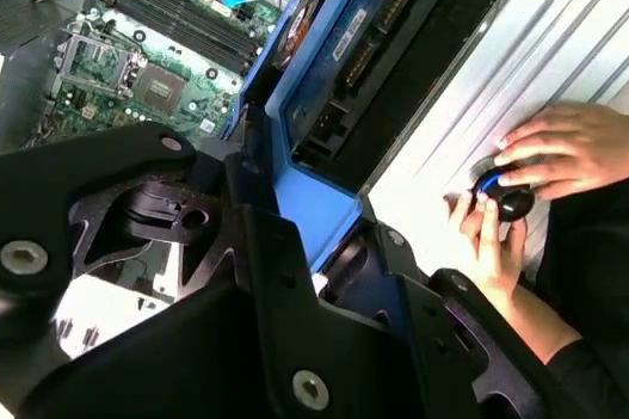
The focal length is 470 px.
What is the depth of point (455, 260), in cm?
57.3
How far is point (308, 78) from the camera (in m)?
0.15
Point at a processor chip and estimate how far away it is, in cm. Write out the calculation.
Location: (159, 86)
Endpoints: (138, 77), (179, 97)
Size in the image = √((179 - 138)² + (97 - 77)²) = 46 px
Actual size ≈ 4.2 cm
Depth = focal length × actual size / size in the image = 470 × 4.2 / 46 = 42.9 cm
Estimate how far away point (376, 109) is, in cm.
12.8
